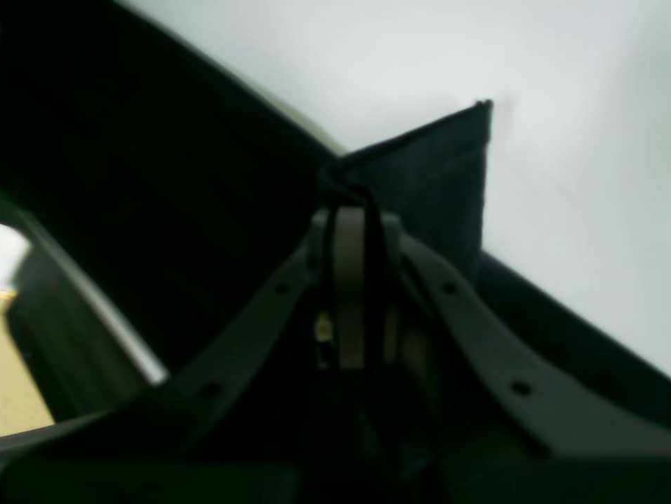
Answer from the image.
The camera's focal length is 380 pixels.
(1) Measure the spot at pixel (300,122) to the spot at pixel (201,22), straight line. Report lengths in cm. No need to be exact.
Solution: It comes to 12cm.
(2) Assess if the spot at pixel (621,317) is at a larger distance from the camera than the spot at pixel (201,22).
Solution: No
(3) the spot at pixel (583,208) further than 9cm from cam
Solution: Yes
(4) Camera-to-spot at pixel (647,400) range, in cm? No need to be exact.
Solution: Around 16cm.
